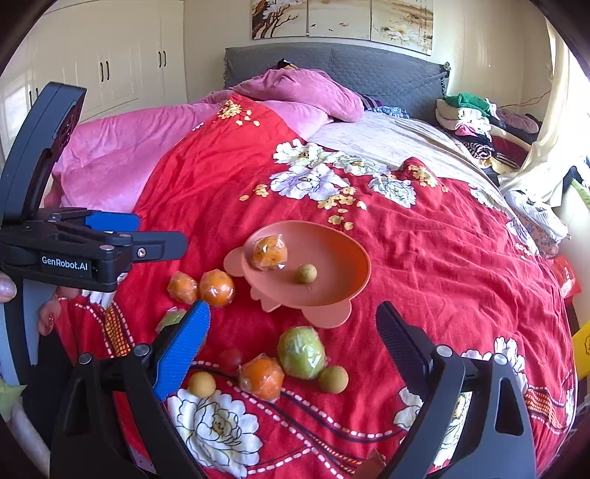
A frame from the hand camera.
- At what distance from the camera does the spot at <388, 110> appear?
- 145.7 cm
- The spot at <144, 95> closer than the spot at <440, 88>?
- no
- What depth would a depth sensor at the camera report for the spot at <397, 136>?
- 87.4 cm
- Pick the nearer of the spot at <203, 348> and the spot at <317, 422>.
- the spot at <317, 422>
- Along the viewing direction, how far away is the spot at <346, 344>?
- 20.0 cm
